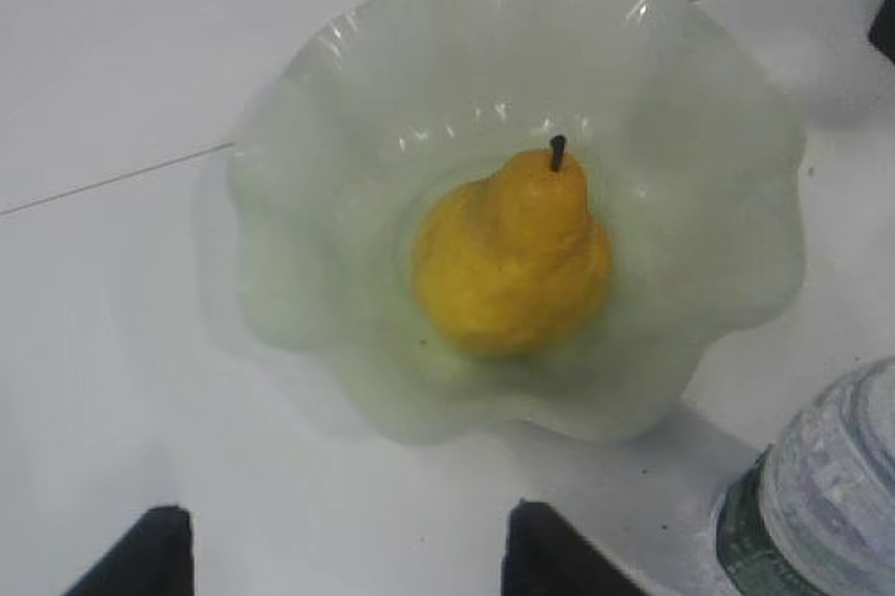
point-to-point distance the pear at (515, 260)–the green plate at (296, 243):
4.0 inches
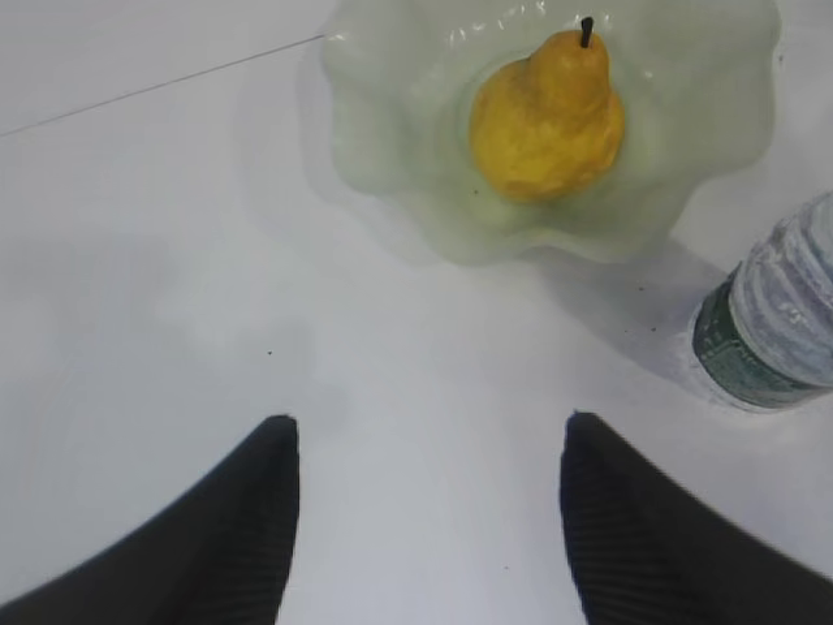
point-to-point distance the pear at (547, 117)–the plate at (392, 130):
3.8 inches
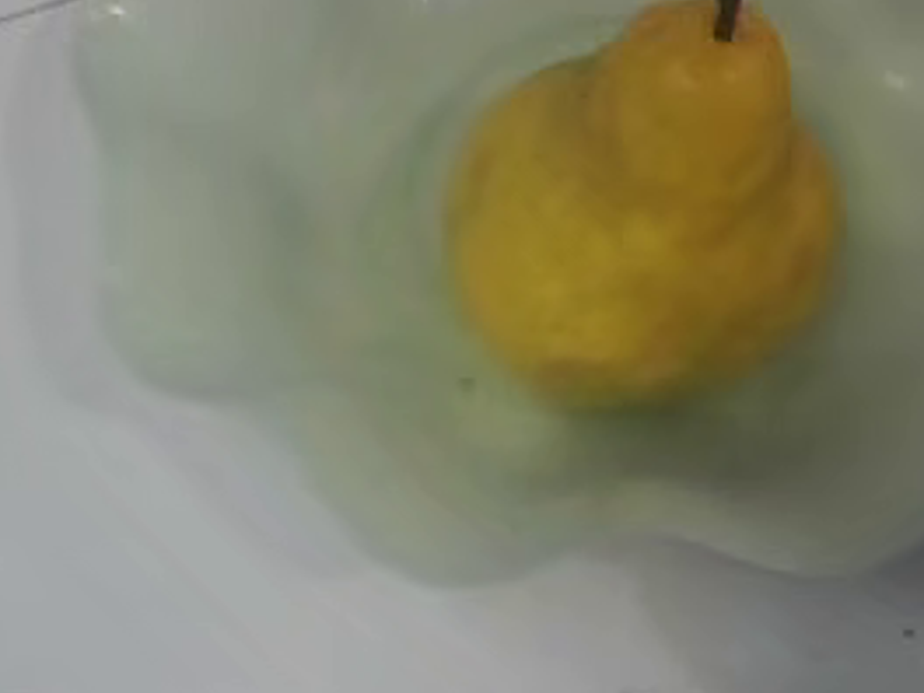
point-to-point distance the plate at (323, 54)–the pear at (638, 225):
4.5 inches
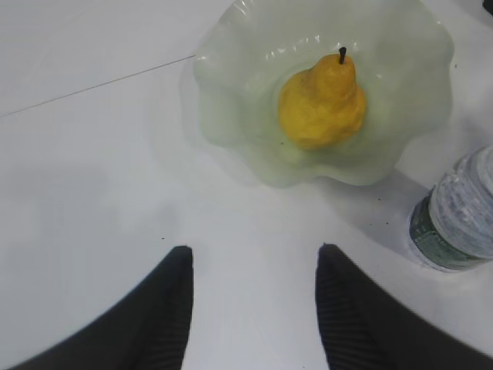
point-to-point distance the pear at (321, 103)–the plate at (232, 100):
3.9 inches
